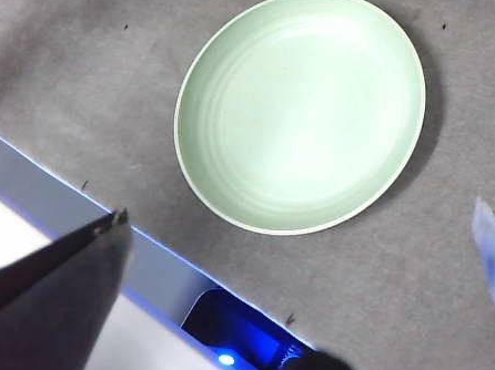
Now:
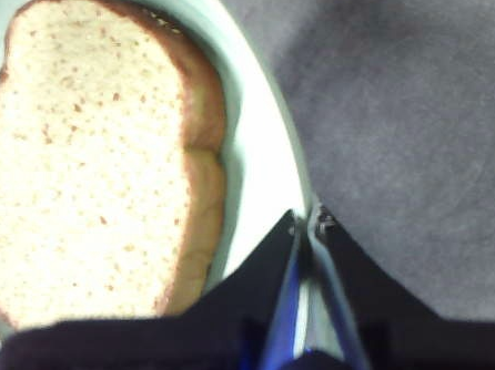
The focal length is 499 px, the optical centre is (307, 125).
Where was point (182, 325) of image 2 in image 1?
on the gripper
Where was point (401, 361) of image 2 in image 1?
on the gripper
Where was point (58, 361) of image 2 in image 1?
on the gripper
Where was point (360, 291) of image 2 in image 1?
on the gripper
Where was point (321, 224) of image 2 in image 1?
on the gripper
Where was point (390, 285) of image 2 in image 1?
on the gripper
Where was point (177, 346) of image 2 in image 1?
on the gripper
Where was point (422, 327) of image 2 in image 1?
on the gripper
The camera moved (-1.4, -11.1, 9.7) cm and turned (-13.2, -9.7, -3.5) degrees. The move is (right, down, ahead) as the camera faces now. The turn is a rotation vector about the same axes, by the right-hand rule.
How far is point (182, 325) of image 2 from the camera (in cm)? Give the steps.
Same point in image 1: it moves with the camera, so can't triangulate
Estimated depth ≈ 5.8 cm
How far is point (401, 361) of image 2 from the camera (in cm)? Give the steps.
Same point in image 1: it moves with the camera, so can't triangulate
Estimated depth ≈ 5.4 cm
